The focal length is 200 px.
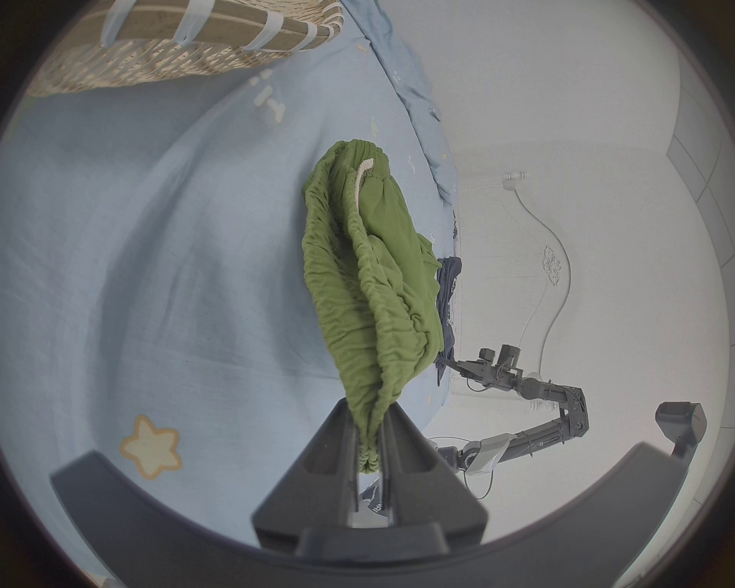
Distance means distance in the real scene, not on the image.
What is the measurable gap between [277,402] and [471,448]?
1.840ft

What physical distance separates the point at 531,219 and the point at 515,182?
334 millimetres

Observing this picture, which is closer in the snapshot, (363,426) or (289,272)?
(363,426)

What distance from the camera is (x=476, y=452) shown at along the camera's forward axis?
391 millimetres

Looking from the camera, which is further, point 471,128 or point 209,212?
point 471,128

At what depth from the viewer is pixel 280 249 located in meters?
0.14

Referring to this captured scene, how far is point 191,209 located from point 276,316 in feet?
0.28

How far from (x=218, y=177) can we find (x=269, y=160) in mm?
45

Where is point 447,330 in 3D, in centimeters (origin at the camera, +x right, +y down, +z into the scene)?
(29.9, 13.2, 70.0)

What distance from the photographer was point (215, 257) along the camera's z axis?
3.75 inches

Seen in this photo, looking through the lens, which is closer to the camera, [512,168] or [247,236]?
[247,236]

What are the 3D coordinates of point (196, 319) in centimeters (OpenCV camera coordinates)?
(-9.1, 1.3, 8.5)

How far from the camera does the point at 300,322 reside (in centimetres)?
15.1

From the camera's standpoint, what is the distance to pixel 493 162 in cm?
121.4

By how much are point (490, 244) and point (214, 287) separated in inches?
49.43

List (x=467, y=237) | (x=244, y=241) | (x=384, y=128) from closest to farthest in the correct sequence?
1. (x=244, y=241)
2. (x=384, y=128)
3. (x=467, y=237)

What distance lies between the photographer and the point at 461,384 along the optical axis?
34.76 inches

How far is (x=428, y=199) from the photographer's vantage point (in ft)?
1.90

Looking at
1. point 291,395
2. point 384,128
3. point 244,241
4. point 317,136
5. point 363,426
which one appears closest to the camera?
point 363,426

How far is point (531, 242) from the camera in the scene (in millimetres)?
894

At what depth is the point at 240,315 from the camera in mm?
109

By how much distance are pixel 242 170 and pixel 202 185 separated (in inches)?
1.20

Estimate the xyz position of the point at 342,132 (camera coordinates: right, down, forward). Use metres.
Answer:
(-0.030, -0.194, 0.196)
